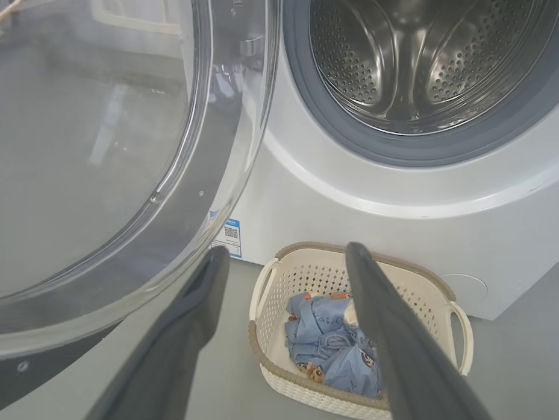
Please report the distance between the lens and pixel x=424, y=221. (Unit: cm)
It's about 42.7 centimeters away.
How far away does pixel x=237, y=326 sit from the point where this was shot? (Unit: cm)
Depth: 52.0 centimeters.
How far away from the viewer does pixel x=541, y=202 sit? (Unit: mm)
362 millimeters, roughly.
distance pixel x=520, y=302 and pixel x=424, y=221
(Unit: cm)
My estimate is 37.9 centimeters.
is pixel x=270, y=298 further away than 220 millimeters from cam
yes
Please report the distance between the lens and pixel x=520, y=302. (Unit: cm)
Looks like 59.4 centimeters.
